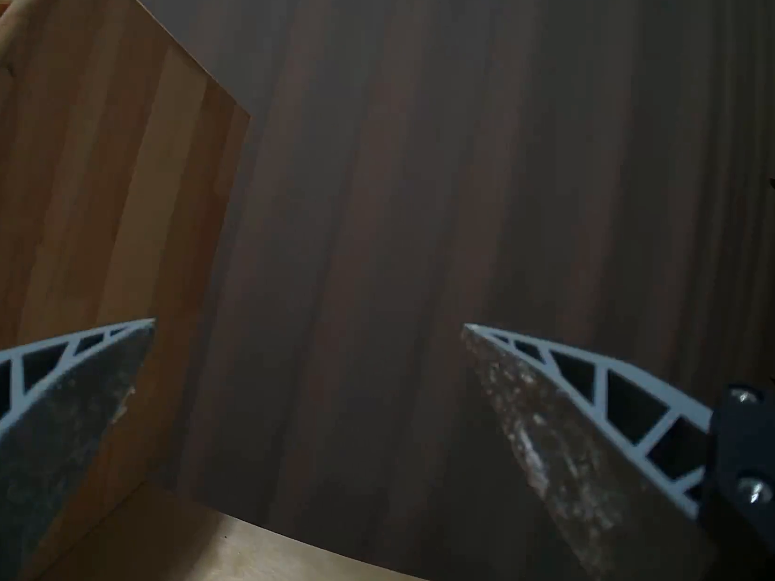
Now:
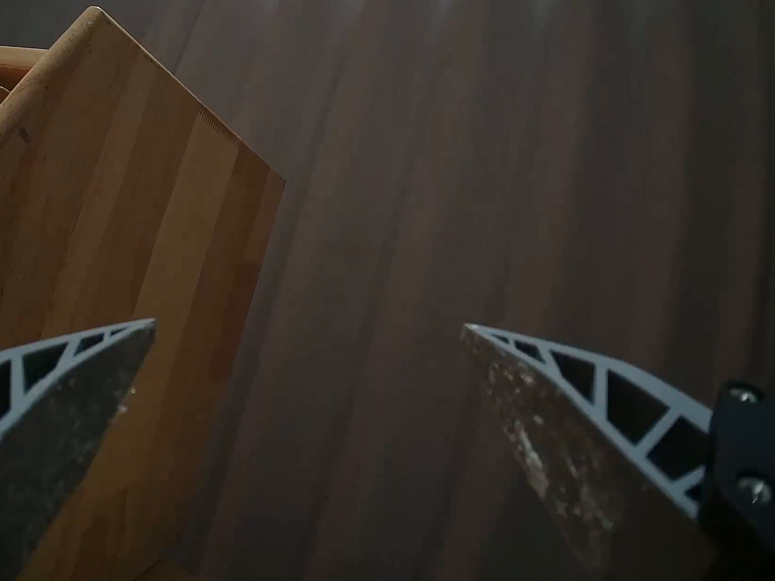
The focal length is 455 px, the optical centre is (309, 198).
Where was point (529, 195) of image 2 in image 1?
[480, 130]
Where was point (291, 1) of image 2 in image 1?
out of view
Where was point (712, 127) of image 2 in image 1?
[657, 69]
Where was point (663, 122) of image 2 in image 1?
[610, 62]
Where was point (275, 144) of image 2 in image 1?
[231, 80]
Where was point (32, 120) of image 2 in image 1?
[17, 54]
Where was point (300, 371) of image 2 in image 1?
[263, 302]
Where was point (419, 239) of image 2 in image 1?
[375, 174]
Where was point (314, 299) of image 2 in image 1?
[274, 233]
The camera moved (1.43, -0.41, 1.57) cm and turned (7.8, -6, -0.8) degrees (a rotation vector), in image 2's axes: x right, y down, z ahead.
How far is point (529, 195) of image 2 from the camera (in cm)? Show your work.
Match in image 1: (480, 130)
Lens distortion: small
With the camera's turn undone = (480, 130) rotated by (-7.8, 6, 0.8) degrees = (535, 194)
Shift in x = 535 - 529 = 6 px, too small to triangulate
Depth ~ 88.8 cm
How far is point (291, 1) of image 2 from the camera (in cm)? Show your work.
Match in image 1: out of view, so can't triangulate
Depth ~ 123.8 cm
